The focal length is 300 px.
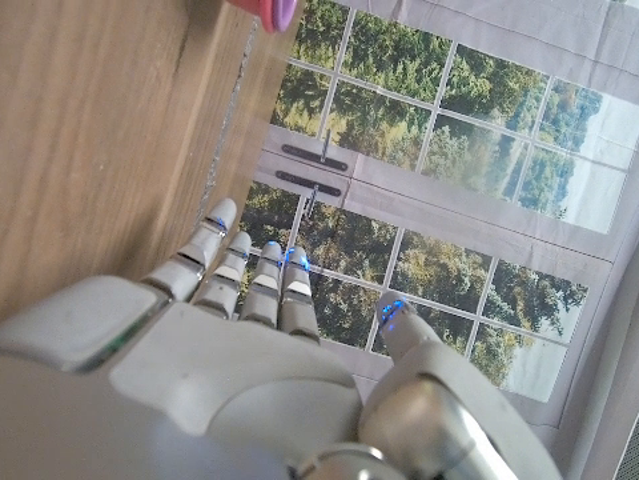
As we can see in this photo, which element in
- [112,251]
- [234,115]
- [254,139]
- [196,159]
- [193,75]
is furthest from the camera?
[254,139]

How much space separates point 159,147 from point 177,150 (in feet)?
0.087

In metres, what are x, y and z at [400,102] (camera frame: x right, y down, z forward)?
(0.146, -0.233, 0.568)

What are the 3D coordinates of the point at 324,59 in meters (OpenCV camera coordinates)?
(0.006, -0.300, 0.550)

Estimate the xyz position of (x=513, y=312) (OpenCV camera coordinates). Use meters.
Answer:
(0.376, 0.132, 0.606)

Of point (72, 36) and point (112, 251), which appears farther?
point (112, 251)

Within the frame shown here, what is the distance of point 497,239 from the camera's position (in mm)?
595

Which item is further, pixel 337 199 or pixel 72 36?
pixel 337 199

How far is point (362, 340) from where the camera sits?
22.46 inches

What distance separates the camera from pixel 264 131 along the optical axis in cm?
50.9

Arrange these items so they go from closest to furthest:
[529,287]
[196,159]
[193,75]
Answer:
[193,75] < [196,159] < [529,287]

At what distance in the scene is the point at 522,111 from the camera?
0.590m

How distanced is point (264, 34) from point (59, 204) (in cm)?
29.4

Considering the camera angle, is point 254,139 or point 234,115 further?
point 254,139

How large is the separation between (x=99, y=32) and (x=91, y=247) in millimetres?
81

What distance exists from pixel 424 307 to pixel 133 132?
0.558 meters

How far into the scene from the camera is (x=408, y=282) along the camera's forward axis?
22.81 inches

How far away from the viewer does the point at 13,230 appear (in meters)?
0.090

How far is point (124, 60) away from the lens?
12.0 centimetres

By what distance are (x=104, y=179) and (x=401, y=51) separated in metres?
0.578

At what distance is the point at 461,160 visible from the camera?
22.90 inches

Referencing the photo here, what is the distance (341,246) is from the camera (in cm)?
55.9

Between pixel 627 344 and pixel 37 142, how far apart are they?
0.888m
